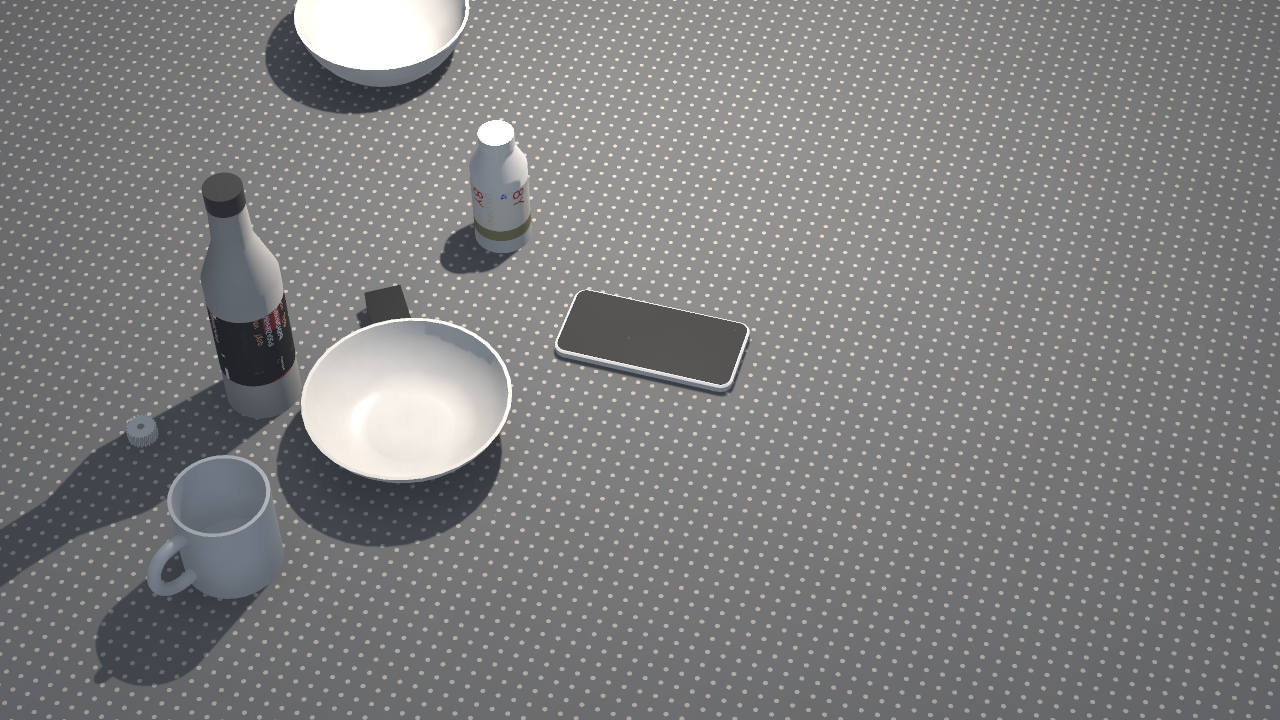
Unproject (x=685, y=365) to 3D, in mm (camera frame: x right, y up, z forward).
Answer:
(37, -4, 1835)

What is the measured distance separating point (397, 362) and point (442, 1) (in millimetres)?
425

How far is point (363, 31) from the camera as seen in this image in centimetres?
210.7

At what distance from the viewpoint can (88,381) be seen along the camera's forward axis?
1839 mm

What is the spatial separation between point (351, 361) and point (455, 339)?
0.278 feet

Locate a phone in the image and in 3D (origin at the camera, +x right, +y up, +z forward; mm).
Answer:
[653,340], at (11, 16, 1853)

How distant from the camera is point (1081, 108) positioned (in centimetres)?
204.0

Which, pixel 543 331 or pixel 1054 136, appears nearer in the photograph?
pixel 543 331

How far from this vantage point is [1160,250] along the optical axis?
6.318 feet

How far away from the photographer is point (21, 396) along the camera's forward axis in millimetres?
1829

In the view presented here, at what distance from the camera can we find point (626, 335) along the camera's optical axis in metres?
1.857

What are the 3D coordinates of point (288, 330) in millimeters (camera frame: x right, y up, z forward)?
(-274, 23, 1771)

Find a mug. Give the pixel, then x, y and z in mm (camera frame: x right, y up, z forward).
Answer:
(221, 509), at (-320, -114, 1732)

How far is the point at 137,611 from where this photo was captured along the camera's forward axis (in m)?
1.693

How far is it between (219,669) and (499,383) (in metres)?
0.316

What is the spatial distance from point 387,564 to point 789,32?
2.255 ft

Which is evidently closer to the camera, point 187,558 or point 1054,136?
point 187,558

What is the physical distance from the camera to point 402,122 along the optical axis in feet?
6.674
